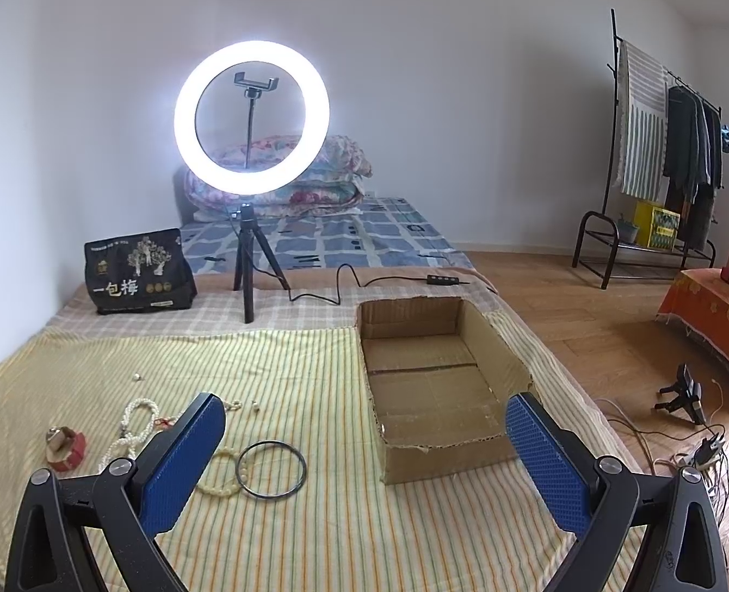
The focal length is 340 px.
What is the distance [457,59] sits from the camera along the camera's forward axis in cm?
141.7

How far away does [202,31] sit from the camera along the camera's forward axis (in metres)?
1.07

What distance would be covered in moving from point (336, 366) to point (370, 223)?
0.85 m

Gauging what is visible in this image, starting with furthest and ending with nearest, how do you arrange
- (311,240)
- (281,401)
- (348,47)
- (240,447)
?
(348,47)
(311,240)
(281,401)
(240,447)

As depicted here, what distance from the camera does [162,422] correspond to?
32.0cm

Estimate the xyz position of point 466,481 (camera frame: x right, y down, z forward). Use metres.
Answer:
(0.098, 0.179, 0.276)

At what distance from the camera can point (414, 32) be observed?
1337 mm

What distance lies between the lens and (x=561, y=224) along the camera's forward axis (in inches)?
74.30

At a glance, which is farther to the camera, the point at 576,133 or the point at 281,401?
the point at 576,133

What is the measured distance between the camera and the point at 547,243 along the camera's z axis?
1.95m

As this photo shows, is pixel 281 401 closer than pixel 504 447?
No

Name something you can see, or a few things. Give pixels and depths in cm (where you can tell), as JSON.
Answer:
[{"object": "cable", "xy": [381, 278]}, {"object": "black ring", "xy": [270, 469]}, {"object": "clothes rack", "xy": [661, 154]}, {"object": "empty cardboard box", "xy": [440, 388], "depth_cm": 39.5}, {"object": "bracelet", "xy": [224, 475]}]

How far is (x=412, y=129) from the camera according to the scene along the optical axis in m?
1.60

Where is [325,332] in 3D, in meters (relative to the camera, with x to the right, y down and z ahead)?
(-0.060, 0.057, 0.513)

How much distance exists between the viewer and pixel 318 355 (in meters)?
0.46

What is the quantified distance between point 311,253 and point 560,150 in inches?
68.17

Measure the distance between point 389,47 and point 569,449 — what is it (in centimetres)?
186.1

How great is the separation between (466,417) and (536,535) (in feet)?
0.52
